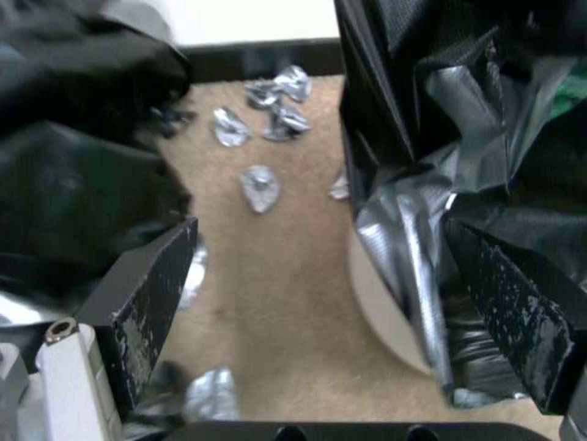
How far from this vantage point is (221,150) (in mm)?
443

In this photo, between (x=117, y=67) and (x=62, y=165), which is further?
(x=117, y=67)

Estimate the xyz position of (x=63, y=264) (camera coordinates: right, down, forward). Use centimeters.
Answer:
(-18.4, 2.6, 23.3)

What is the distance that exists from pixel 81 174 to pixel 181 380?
175 mm

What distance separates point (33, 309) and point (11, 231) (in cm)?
5.1

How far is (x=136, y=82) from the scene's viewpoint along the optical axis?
328 millimetres

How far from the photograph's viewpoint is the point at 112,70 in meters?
0.283

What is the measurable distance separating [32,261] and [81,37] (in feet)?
0.517

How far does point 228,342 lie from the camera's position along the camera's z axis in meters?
0.325

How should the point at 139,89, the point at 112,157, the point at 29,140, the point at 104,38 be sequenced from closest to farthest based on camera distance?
1. the point at 29,140
2. the point at 112,157
3. the point at 104,38
4. the point at 139,89

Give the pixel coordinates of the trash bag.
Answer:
[441, 122]

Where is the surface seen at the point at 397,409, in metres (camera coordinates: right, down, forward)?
(0.106, 0.147, 0.309)

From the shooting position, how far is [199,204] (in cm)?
40.1

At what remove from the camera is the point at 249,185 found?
416 millimetres

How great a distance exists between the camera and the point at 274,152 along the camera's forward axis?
17.71 inches

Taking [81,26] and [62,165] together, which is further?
[81,26]

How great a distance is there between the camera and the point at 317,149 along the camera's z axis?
45.8cm

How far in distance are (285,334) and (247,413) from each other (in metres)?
0.072
